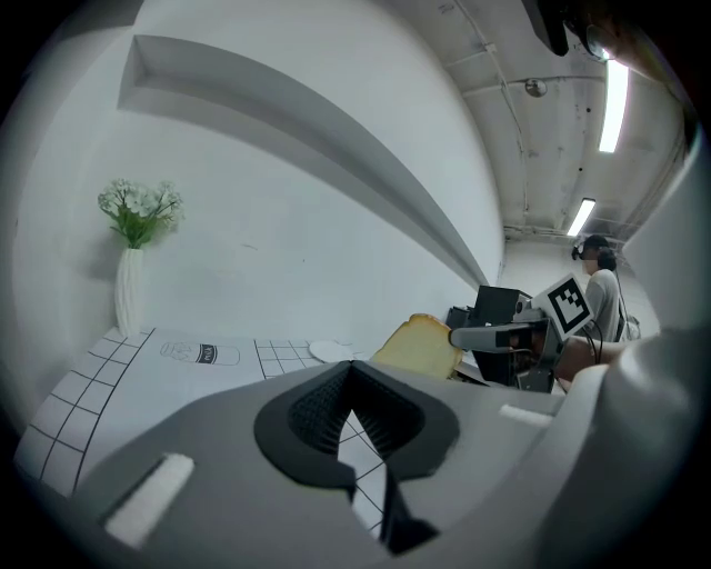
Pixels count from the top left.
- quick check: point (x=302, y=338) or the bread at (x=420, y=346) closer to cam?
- The bread at (x=420, y=346)
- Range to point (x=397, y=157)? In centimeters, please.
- 49.0 cm
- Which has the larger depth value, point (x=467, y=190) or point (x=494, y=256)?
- Point (x=494, y=256)
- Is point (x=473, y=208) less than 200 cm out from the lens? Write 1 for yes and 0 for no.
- 1
